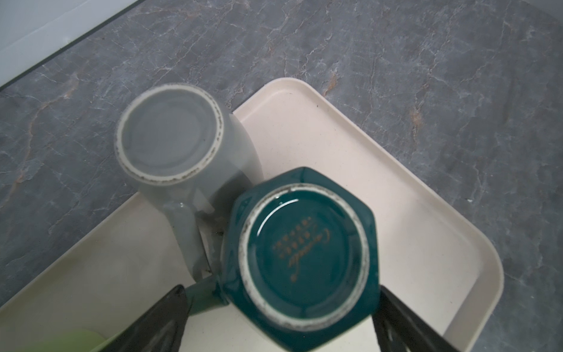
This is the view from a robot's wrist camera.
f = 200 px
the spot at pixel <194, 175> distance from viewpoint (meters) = 0.09
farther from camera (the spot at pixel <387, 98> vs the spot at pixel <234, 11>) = spot at pixel <234, 11>
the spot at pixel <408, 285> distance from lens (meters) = 0.17
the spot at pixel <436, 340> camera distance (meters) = 0.06
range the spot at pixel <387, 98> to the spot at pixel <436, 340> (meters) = 0.23
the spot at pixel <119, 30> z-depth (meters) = 0.26
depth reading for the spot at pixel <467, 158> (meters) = 0.21
